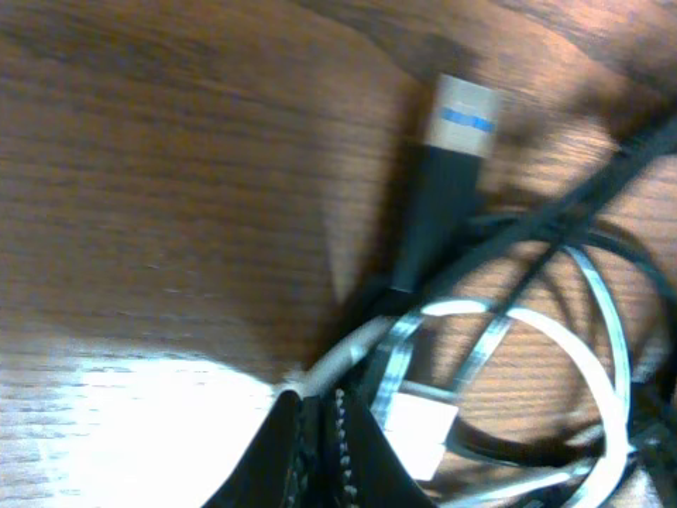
the black plug at (452,155) distance to camera - 9.3 cm
farther target (pixel (584,105), pixel (655,463)) - pixel (655,463)
farther one between pixel (239,377) and pixel (140,93) - pixel (239,377)
nearer the camera, pixel (663,459) or pixel (217,215) - pixel (217,215)
pixel (330,305) depth value - 9.9 cm
